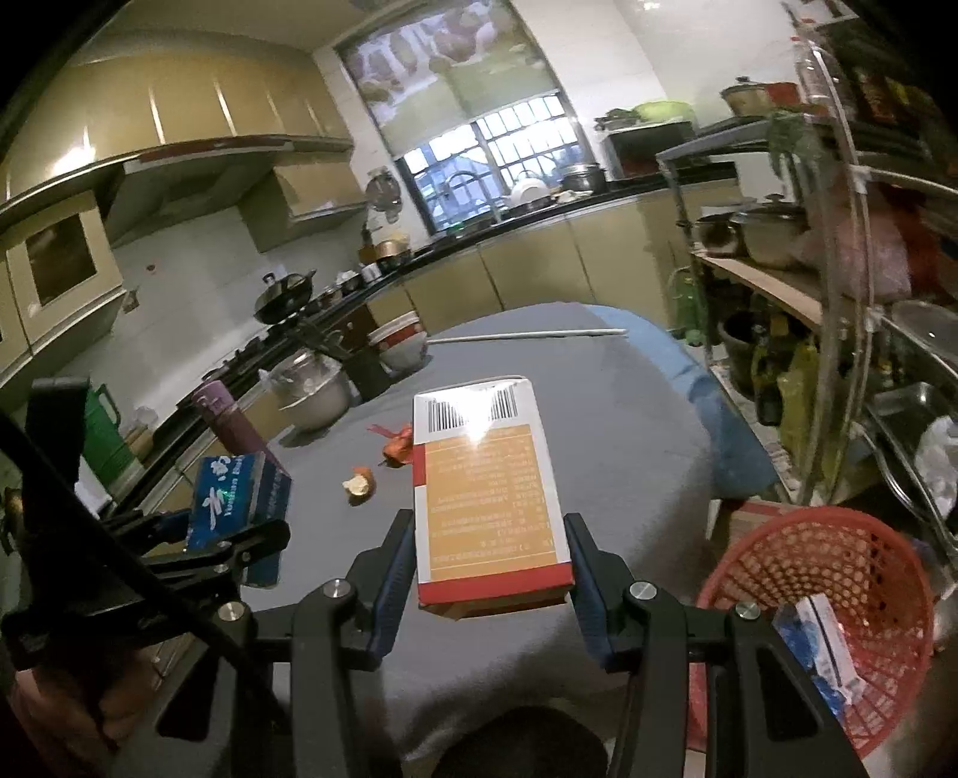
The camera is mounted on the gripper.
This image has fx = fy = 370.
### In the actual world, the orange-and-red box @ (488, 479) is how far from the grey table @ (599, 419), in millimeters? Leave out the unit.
299

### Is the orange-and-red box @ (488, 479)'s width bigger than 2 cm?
yes

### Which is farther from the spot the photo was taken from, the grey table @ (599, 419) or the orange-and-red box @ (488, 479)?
grey table

